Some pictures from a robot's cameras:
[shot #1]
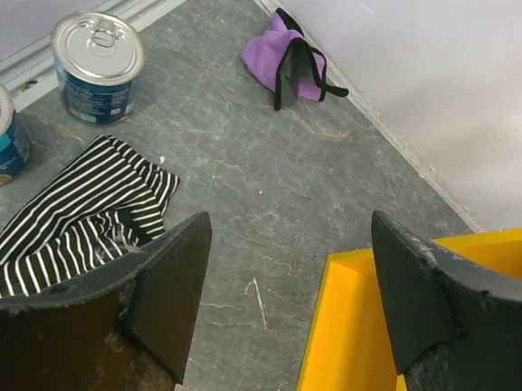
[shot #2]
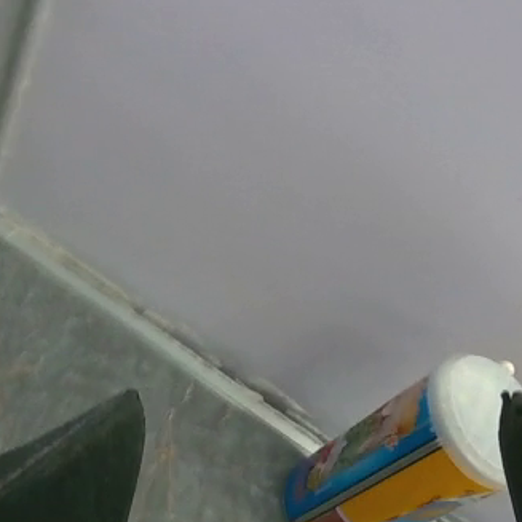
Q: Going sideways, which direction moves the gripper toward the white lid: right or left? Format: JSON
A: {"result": "right"}
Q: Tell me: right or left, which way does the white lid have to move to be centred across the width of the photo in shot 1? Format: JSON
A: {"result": "right"}
